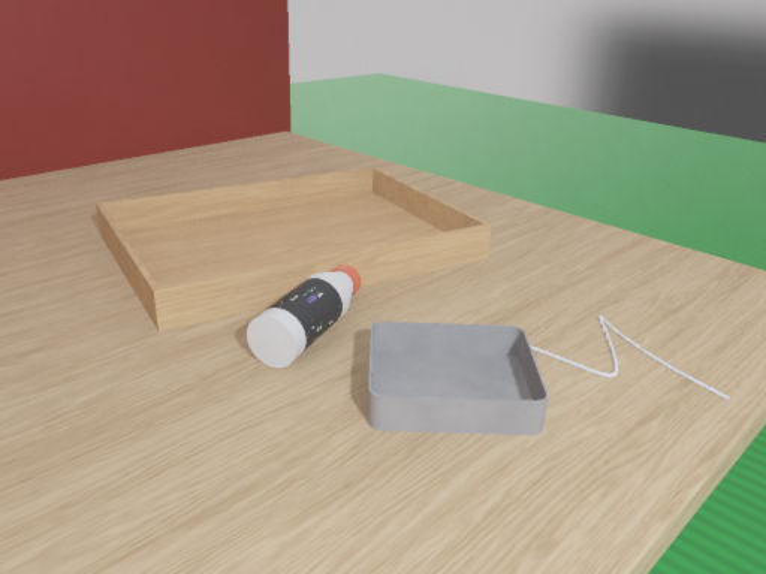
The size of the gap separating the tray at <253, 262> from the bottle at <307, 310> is 0.008 m.
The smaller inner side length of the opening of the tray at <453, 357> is 0.103 m.
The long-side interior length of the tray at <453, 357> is 0.121 m.
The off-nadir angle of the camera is 64°.
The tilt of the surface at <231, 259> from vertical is 90°.
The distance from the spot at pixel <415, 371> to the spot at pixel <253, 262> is 0.252 m.
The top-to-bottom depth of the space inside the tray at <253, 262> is 0.034 m.
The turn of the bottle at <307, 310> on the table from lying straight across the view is 66°.
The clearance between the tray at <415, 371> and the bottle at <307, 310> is 0.040 m.
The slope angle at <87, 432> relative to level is 0°.
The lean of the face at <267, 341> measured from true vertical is 0°.
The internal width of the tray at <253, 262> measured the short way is 0.240 m.
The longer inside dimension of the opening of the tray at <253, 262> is 0.349 m.
